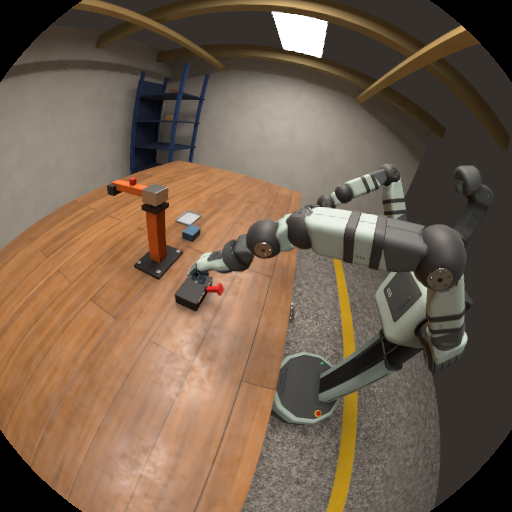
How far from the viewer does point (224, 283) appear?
68.6 centimetres

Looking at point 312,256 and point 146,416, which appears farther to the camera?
point 312,256

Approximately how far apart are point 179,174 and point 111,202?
2.637 feet

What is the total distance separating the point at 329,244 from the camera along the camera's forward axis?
0.255 m

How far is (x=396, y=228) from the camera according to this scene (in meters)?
0.197

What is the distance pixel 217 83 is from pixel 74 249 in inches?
165.77

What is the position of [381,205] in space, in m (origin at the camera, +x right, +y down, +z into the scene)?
(2.791, -1.123, 3.392)

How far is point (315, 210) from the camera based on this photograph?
0.914 ft

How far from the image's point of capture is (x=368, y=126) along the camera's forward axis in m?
2.574

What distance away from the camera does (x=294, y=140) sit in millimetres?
3171

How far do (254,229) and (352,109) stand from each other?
4.004 meters

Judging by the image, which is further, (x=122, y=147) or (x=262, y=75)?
(x=122, y=147)

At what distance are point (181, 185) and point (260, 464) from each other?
6.909 feet

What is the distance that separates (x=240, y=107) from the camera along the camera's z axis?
297.3 centimetres

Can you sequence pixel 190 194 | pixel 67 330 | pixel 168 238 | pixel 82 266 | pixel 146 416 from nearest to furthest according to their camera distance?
pixel 146 416, pixel 67 330, pixel 82 266, pixel 168 238, pixel 190 194

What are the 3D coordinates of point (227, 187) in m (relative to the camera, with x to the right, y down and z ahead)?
(-0.246, -0.592, 1.526)

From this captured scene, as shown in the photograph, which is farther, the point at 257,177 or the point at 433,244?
the point at 257,177

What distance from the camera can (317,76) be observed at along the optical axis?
2.255 meters

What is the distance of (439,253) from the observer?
145mm

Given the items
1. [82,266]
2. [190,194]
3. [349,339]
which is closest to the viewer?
[82,266]

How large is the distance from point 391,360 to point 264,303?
1.895 ft

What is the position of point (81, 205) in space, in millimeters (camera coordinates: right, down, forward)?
(-1177, -341, 832)

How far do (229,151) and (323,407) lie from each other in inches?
170.99
